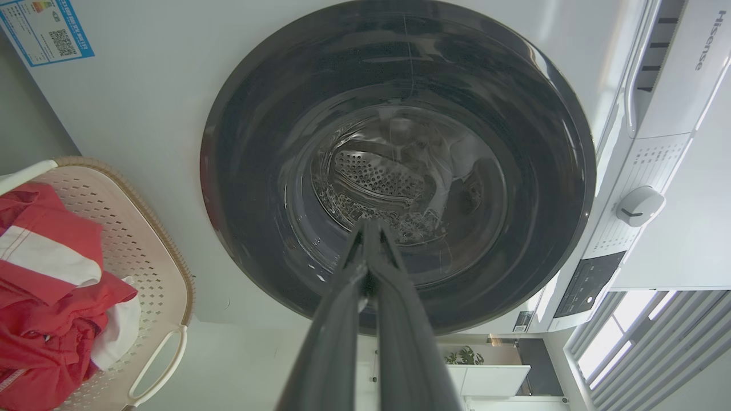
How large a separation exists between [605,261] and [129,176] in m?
0.75

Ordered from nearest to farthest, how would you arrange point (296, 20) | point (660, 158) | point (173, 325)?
1. point (296, 20)
2. point (660, 158)
3. point (173, 325)

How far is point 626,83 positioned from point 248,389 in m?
1.16

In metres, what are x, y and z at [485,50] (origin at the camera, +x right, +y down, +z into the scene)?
(0.108, -0.151, 0.247)

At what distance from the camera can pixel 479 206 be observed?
0.37 meters

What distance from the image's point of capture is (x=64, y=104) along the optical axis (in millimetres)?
342

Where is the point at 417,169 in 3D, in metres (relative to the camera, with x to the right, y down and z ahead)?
(0.071, -0.067, 0.379)

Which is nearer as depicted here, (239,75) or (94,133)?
(239,75)

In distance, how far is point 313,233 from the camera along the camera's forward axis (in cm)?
43.8

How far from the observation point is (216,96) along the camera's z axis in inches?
11.80

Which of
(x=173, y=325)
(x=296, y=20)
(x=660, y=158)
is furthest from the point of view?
(x=173, y=325)

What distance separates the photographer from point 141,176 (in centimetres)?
39.6

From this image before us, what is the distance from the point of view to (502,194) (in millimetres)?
342

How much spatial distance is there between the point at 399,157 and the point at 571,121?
0.624ft

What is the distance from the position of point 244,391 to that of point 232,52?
3.240 ft

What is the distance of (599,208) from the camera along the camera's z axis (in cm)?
37.7

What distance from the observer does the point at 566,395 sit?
98.88 inches

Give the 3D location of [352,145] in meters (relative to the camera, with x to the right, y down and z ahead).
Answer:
(-0.017, -0.097, 0.370)

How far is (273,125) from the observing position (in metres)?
0.32

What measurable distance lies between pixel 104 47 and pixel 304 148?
252 mm

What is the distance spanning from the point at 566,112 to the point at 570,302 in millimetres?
395

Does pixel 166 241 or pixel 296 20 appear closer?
pixel 296 20
